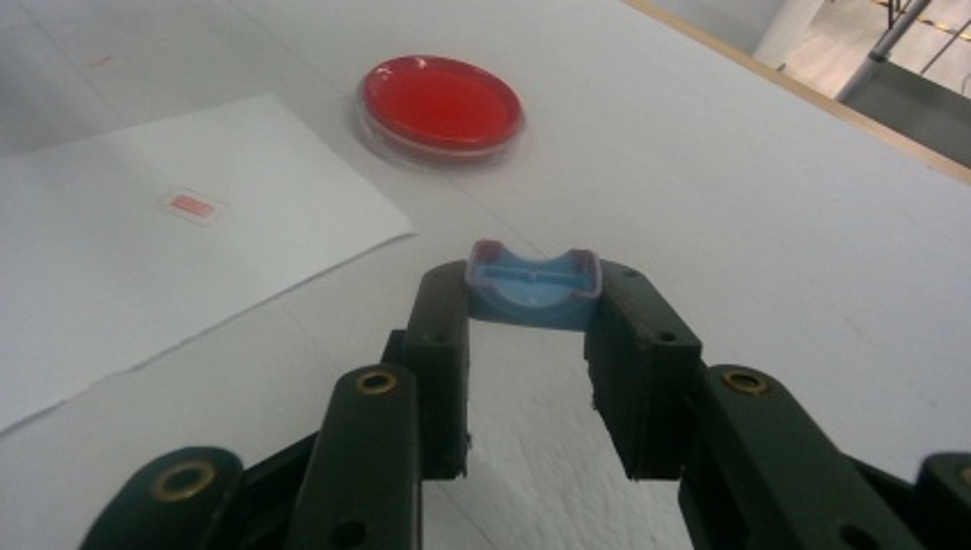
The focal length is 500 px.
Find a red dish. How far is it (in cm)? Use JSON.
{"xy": [440, 108], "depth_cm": 23.1}
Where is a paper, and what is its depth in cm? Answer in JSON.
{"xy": [172, 216], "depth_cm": 17.4}
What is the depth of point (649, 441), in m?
0.067
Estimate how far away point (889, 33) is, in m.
1.289
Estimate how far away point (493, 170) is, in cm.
22.9
